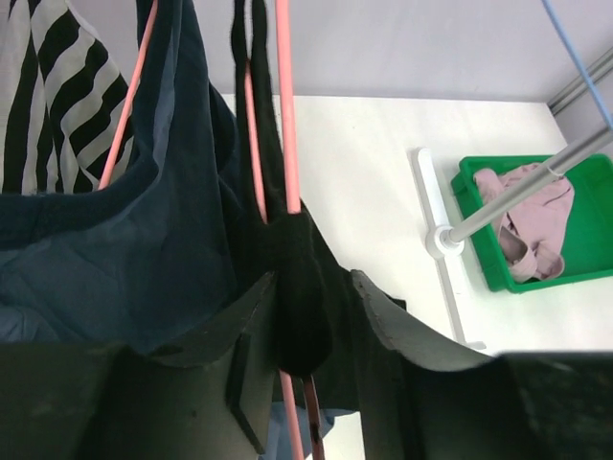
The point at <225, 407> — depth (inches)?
2.6
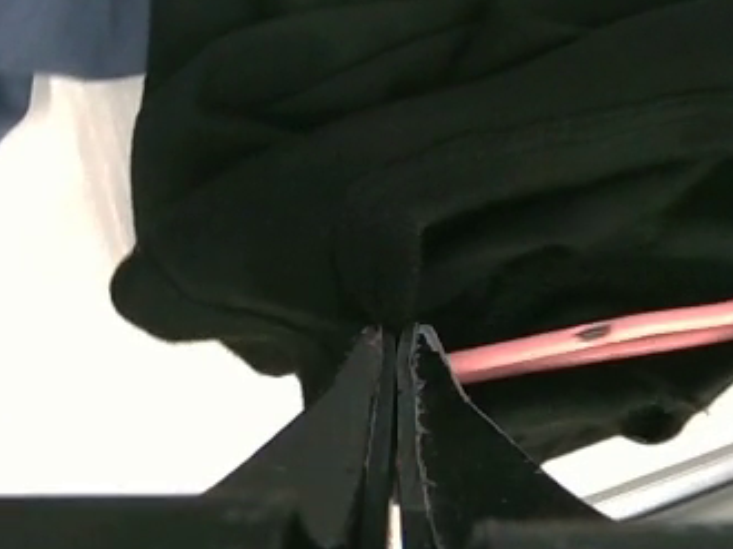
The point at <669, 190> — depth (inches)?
7.2
